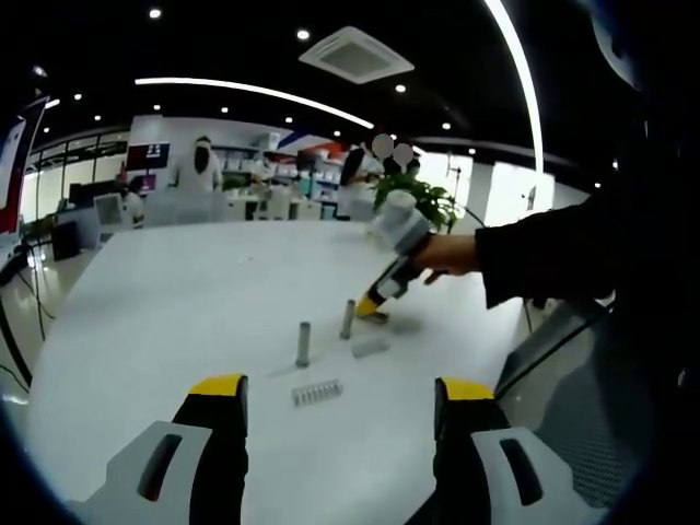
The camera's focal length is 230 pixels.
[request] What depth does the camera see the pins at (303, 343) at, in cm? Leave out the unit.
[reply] 25
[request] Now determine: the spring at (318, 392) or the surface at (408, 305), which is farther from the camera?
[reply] surface at (408, 305)
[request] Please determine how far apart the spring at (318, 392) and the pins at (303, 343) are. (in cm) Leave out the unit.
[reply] 6
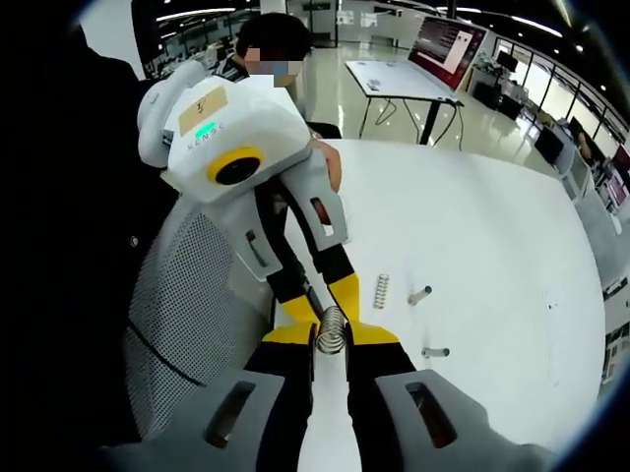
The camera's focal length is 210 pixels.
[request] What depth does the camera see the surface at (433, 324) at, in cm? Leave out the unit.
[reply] 26
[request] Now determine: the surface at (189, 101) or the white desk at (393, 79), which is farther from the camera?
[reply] white desk at (393, 79)
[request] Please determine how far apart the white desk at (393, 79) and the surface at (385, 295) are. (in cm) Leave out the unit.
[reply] 55
